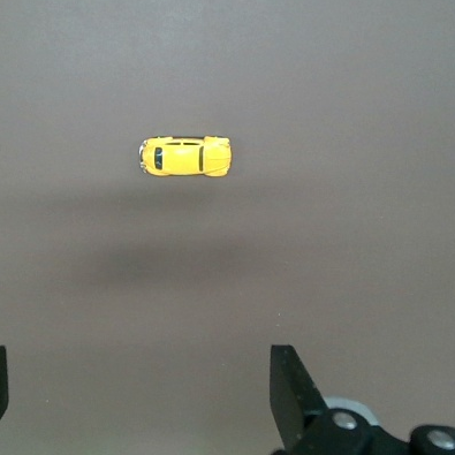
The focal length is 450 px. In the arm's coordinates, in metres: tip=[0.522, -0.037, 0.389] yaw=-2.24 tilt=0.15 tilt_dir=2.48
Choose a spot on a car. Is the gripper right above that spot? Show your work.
Car: pixel (184, 156)
Spot straight below the gripper: (158, 162)
Offset right in the picture ≈ 0.031 m
Offset up in the picture ≈ 0.008 m
Picture right, in the arm's axes = (cos(yaw), sin(yaw)) = (cos(-2.24), sin(-2.24)) = (-0.620, -0.784)
Picture up, in the arm's axes = (-sin(yaw), cos(yaw)) = (0.784, -0.620)
Move = offset right × picture right + offset up × picture up = 0.031 × (-0.620, -0.784) + 0.008 × (0.784, -0.620) = (-0.013, -0.029) m
Goal = tip + move = (0.522, -0.037) + (-0.013, -0.029) = (0.509, -0.066) m
Distance to move = √((-0.013)² + (-0.029)²) = 0.032 m
Lined up (within 0.02 m)? 0.032 ≥ 0.02, so no
